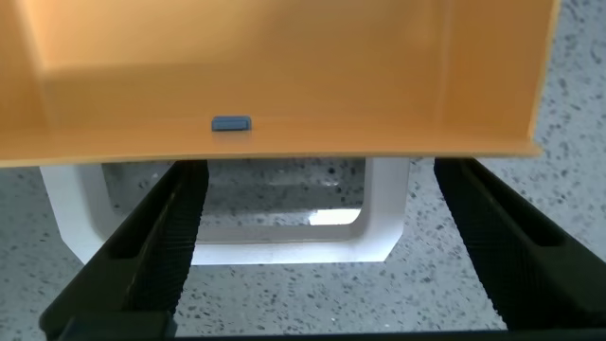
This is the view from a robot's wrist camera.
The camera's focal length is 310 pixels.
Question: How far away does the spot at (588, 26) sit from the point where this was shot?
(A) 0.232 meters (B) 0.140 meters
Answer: B

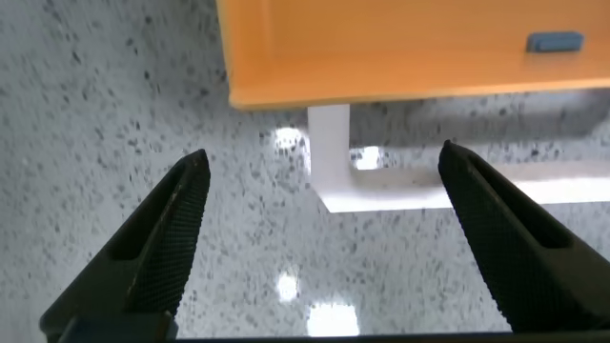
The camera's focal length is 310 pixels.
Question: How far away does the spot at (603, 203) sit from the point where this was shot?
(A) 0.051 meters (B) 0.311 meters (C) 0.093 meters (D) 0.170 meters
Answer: D

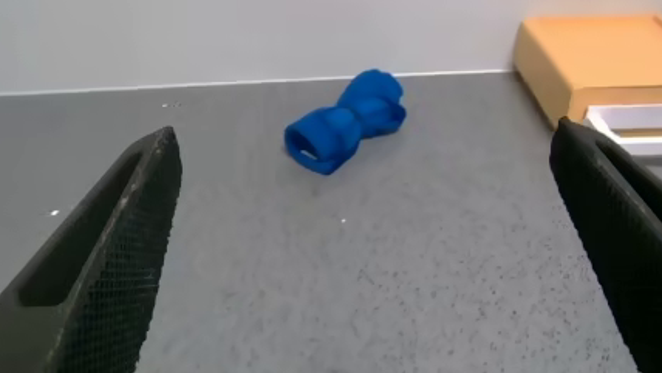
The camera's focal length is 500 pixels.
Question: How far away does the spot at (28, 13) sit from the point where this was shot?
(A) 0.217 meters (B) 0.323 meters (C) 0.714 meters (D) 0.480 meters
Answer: C

